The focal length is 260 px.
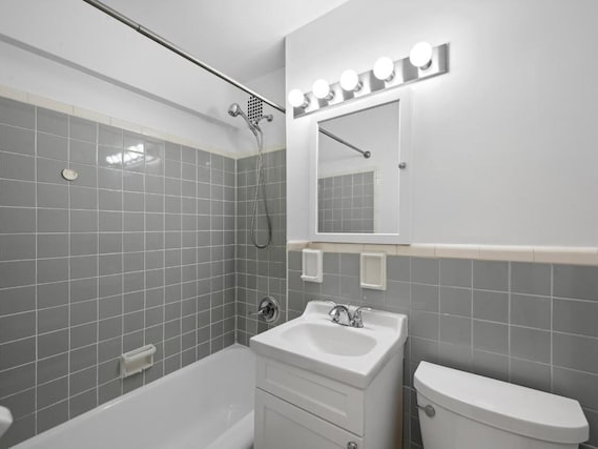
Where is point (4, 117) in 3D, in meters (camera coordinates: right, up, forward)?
(-1.27, 0.47, 1.18)

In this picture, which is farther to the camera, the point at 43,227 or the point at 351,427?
the point at 43,227

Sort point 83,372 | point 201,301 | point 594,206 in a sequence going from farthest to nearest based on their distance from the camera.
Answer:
point 201,301 > point 83,372 > point 594,206

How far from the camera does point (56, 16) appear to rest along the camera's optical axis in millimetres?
1269

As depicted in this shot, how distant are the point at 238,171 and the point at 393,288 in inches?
60.6

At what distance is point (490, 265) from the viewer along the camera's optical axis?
1.00 metres

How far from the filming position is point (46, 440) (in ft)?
4.05

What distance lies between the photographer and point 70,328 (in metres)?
1.36

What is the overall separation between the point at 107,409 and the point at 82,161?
131cm

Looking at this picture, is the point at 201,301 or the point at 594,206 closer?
the point at 594,206

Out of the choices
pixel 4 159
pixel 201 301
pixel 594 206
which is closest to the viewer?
pixel 594 206

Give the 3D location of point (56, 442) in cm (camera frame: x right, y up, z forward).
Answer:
(-112, -100, 125)

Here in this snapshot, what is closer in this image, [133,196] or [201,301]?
[133,196]

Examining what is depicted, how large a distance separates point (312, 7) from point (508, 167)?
1.29m

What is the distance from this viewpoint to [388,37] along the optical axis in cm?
125

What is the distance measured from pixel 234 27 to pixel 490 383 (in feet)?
7.09

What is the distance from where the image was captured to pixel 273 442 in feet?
3.48

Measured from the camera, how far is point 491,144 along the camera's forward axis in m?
1.01

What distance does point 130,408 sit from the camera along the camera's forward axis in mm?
1503

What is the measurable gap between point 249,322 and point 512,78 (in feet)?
6.97

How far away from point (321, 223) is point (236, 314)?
1.21m

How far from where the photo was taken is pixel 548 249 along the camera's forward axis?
907mm

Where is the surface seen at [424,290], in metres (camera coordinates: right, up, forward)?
(0.56, -0.30, 1.15)
